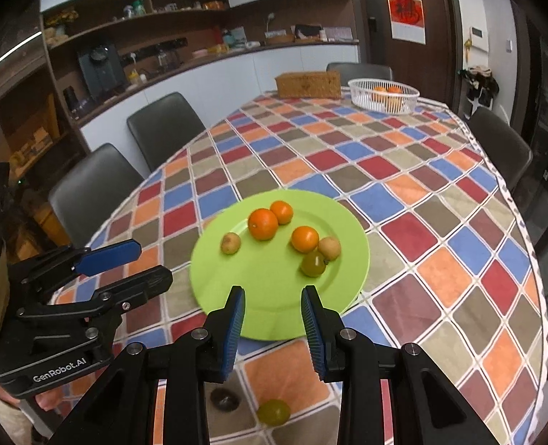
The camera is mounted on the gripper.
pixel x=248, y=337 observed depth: 19.3 cm
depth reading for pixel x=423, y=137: 45.9 cm
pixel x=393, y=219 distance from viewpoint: 29.1 cm
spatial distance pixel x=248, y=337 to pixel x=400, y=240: 22.5 cm
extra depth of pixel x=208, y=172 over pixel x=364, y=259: 23.9 cm
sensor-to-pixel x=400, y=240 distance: 26.4 cm
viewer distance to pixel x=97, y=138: 69.8 cm
